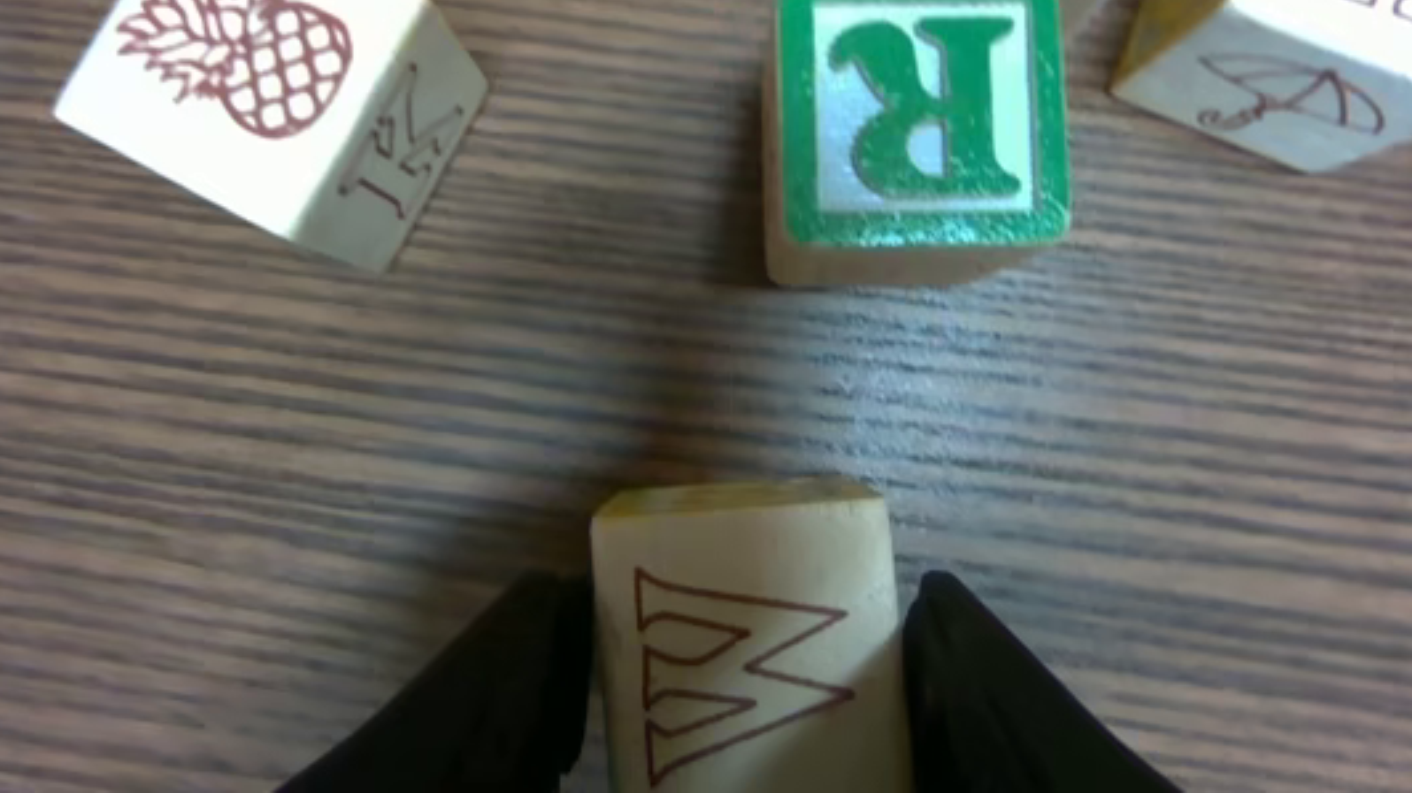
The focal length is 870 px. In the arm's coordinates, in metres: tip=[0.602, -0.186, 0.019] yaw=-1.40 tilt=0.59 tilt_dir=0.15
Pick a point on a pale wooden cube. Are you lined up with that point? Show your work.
Pale wooden cube: at (280, 80)
Where the gripper would land: (708, 623)
Gap right in the picture ~ -0.046 m
Gap up in the picture ~ 0.057 m
Picture right, in the arm's axes = (cos(yaw), sin(yaw)) = (cos(-1.40), sin(-1.40)) = (0.170, -0.985)
Picture up, in the arm's axes = (-sin(yaw), cos(yaw)) = (0.985, 0.170)
Move = gap right * picture right + gap up * picture up = -0.046 * (0.170, -0.985) + 0.057 * (0.985, 0.170) = (0.048, 0.055) m
Target = tip + move = (0.602, -0.186) + (0.048, 0.055) = (0.650, -0.131) m
Distance to move = sqrt(0.048**2 + 0.055**2) = 0.073 m
Lined up (within 0.02 m)? 0.073 >= 0.02, so no
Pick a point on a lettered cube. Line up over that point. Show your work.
Lettered cube: at (917, 120)
Where the gripper would land: (708, 623)
Gap right in the picture ~ 0.020 m
Gap up in the picture ~ 0.052 m
Picture right, in the arm's axes = (cos(yaw), sin(yaw)) = (cos(-1.40), sin(-1.40)) = (0.170, -0.985)
Picture up, in the arm's axes = (-sin(yaw), cos(yaw)) = (0.985, 0.170)
Move = gap right * picture right + gap up * picture up = 0.020 * (0.170, -0.985) + 0.052 * (0.985, 0.170) = (0.055, -0.011) m
Target = tip + move = (0.602, -0.186) + (0.055, -0.011) = (0.657, -0.197) m
Distance to move = sqrt(0.055**2 + (-0.011)**2) = 0.056 m
Lined up already (within 0.02 m)? 0.056 >= 0.02, so no
